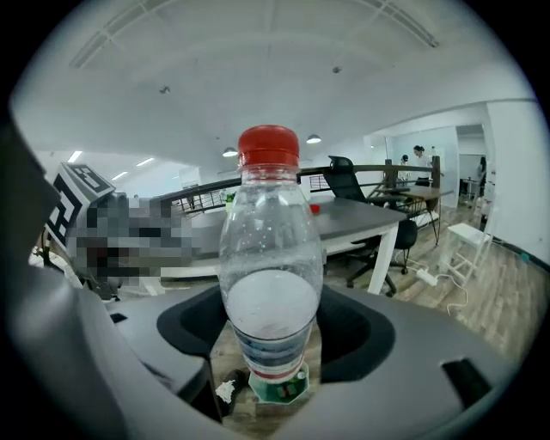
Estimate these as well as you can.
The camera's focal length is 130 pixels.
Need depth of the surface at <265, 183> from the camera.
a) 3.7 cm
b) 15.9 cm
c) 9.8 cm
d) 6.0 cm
d
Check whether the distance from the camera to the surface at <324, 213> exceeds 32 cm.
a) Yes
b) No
a
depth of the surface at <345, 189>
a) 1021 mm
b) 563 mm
a
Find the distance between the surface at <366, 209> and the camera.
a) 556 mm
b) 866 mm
a
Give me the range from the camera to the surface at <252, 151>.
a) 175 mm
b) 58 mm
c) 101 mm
b
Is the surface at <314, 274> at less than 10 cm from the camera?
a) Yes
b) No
a
